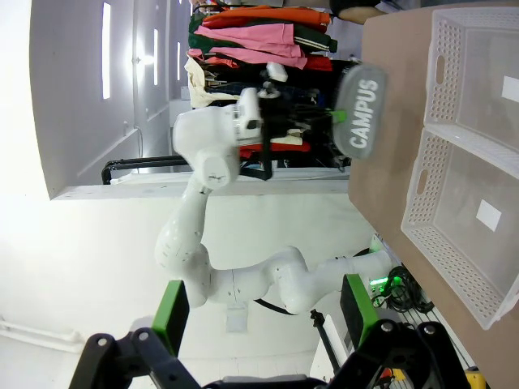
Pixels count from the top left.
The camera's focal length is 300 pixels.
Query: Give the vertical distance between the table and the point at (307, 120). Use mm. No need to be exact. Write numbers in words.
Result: Two hundred sixty millimetres.
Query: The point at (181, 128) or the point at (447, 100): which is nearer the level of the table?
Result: The point at (447, 100).
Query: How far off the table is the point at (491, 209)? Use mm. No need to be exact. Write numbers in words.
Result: Zero millimetres.
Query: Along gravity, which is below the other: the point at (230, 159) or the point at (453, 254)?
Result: The point at (453, 254).
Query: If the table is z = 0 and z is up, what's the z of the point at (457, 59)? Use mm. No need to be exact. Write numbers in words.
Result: Fifteen millimetres.
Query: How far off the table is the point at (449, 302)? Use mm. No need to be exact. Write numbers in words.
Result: Zero millimetres.
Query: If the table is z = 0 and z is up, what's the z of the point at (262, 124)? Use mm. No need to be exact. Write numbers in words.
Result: Three hundred forty-four millimetres.
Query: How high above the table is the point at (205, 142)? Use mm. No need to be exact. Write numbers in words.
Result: Four hundred fifty millimetres.
